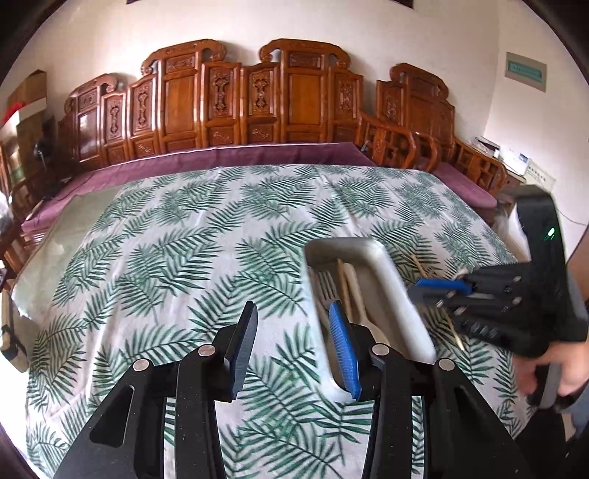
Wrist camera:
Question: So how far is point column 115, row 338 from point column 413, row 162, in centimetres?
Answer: Roughly 101 centimetres.

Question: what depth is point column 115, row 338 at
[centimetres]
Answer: Roughly 22 centimetres.

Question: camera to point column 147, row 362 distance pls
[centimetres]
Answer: Roughly 7 centimetres.

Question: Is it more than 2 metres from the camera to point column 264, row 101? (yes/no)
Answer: No.

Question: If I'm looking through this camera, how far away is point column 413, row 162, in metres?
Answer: Roughly 0.76 metres.

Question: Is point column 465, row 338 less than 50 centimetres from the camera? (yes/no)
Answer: Yes.

